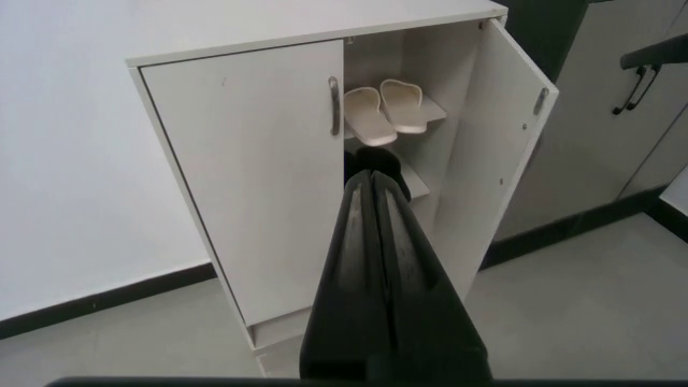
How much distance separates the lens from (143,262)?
90.0 centimetres

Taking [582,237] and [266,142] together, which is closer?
[266,142]

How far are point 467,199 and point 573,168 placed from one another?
1.188 ft

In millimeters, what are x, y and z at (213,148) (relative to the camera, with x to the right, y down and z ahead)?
(-165, -61, 457)

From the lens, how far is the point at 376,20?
436 millimetres

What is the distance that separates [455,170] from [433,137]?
0.268ft

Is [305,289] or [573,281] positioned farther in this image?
[573,281]

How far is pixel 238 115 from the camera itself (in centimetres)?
44.0

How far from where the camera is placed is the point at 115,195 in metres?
0.753

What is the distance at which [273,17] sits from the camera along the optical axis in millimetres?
434

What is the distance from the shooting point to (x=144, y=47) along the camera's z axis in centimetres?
36.7

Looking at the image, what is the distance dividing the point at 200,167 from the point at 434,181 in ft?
1.638

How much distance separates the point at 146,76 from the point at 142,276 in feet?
2.384

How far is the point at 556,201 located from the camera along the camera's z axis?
0.909 metres

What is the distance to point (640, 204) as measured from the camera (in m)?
1.259

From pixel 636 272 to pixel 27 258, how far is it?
1.669 metres

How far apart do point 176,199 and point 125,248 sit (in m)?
0.195

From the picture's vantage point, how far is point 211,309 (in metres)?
0.951

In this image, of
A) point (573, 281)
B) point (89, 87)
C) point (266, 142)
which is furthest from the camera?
point (573, 281)

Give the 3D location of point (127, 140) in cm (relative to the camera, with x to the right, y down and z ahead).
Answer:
(-41.4, -10.8, 68.6)

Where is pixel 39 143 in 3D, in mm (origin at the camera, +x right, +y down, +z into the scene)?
(-548, -94, 641)

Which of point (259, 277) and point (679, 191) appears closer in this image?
point (259, 277)

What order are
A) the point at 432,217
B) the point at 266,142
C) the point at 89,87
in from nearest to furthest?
the point at 266,142 → the point at 89,87 → the point at 432,217
